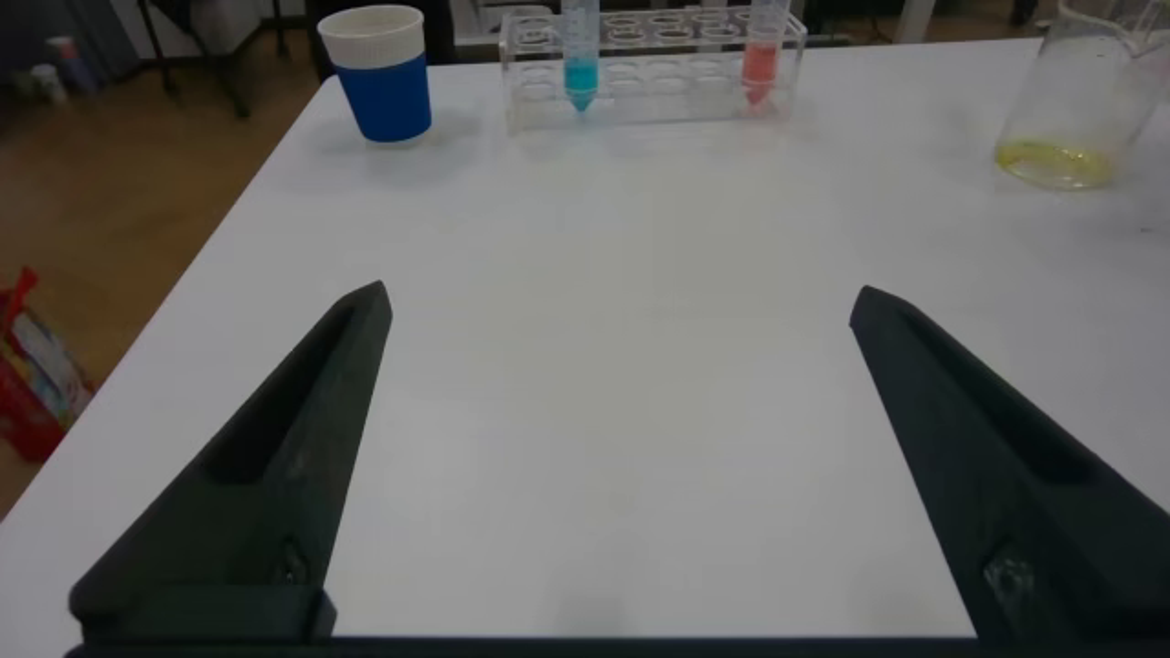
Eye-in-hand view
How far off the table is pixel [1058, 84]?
About 69 millimeters
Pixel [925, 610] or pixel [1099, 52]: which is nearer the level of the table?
Pixel [925, 610]
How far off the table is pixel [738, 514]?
About 0 millimeters
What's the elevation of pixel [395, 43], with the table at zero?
About 84 millimeters
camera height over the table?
About 228 millimeters
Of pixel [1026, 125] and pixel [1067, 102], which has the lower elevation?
Pixel [1026, 125]
